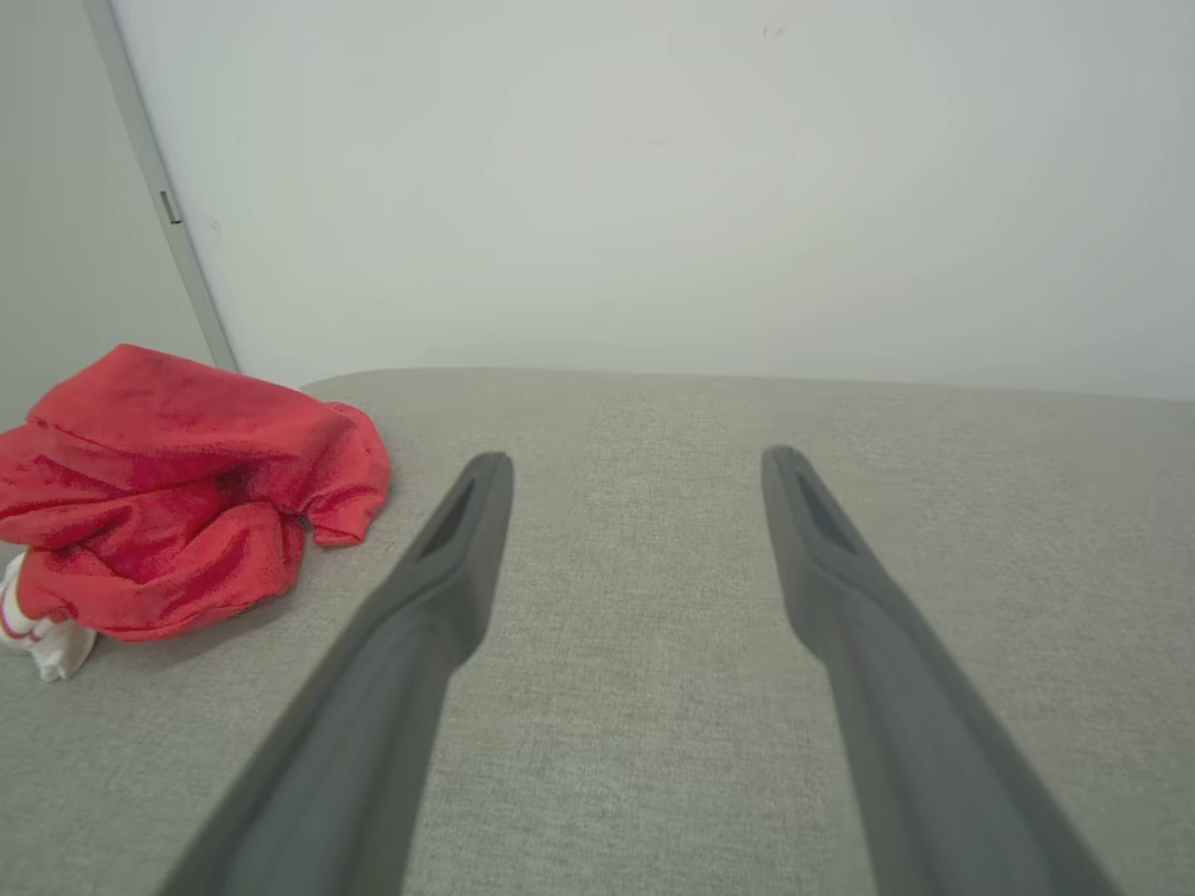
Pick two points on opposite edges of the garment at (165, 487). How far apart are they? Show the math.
Actual size: about 12.4 cm
Edges: (112, 349), (216, 620)
Size in pixels = sqrt((216 - 112)^2 + (620 - 349)^2) = 290 px
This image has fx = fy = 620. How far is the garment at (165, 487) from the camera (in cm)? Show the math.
Distance from the camera = focal length * actual size / size in pixels = 620 * 12.4 / 290 = 26.5 cm
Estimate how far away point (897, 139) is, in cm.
56.7
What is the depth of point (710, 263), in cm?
64.3
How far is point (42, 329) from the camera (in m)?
0.566
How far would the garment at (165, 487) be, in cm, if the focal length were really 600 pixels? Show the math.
Distance from the camera = focal length * actual size / size in pixels = 600 * 12.4 / 290 = 25.7 cm
